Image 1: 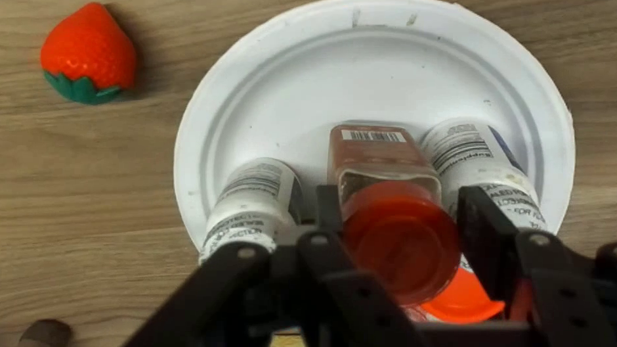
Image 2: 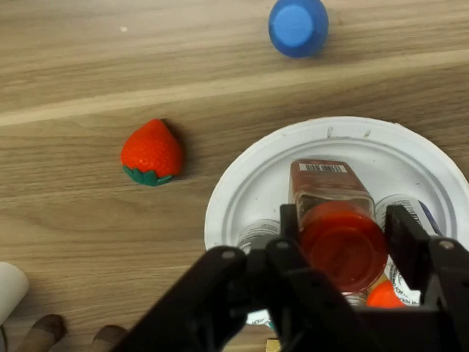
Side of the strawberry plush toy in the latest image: left.
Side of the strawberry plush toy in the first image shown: left.
